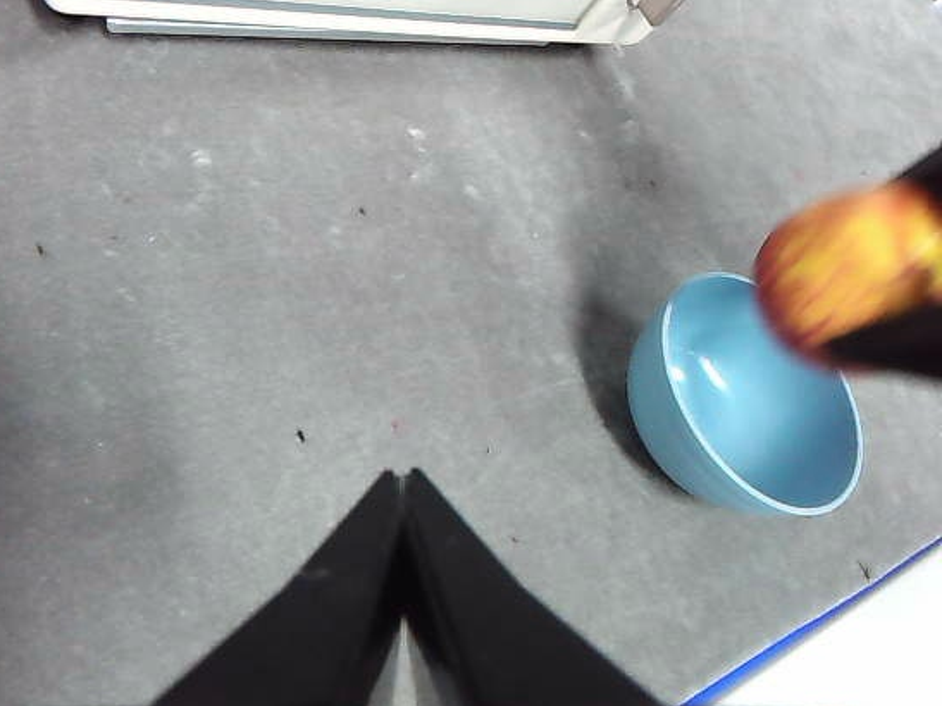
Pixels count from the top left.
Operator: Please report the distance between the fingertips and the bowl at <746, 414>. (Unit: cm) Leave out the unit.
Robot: 35.6
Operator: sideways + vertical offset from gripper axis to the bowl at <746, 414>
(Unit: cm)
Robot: 18.5 right / 13.5 down
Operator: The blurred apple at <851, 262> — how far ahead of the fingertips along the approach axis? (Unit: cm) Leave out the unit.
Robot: 15.6
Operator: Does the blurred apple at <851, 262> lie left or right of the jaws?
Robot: right
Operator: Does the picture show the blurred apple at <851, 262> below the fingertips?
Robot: no
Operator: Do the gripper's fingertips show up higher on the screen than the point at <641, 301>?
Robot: no
